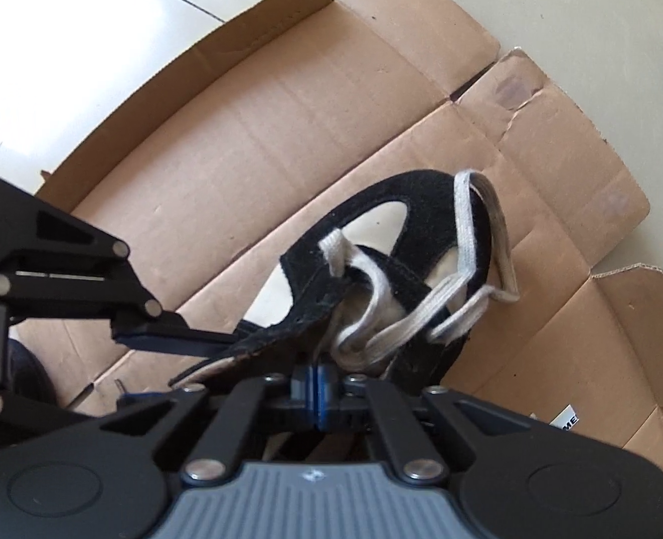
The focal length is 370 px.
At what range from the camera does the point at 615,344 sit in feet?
0.648

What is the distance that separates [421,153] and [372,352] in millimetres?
136

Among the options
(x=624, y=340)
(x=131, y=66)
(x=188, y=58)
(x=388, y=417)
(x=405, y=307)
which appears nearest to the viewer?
(x=388, y=417)

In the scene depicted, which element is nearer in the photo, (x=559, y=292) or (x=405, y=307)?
(x=405, y=307)

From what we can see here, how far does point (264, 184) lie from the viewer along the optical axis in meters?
0.232

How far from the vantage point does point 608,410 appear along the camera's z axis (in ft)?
0.633

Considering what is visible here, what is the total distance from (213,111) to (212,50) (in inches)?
1.91

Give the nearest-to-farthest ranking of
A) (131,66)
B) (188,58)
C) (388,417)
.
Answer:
1. (388,417)
2. (188,58)
3. (131,66)

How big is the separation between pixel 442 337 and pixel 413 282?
2.8 cm

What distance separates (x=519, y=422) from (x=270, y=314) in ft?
0.407

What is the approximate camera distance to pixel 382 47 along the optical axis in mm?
234

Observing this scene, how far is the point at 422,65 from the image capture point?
229mm

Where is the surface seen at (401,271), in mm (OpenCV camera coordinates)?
(31, 1, 163)

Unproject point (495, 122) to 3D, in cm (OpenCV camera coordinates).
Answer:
(11.0, -9.7, 21.6)

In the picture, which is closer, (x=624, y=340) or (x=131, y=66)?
(x=624, y=340)

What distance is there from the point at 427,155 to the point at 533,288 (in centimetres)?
10.8

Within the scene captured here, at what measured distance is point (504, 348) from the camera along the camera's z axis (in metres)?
0.207

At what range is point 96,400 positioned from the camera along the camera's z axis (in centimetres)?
22.4

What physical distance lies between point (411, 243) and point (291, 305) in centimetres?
6.1

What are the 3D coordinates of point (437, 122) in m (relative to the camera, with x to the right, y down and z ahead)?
(0.071, -0.097, 0.226)

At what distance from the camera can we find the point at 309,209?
22.7 cm

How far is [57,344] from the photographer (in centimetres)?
23.3

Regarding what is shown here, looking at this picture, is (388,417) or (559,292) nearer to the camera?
(388,417)
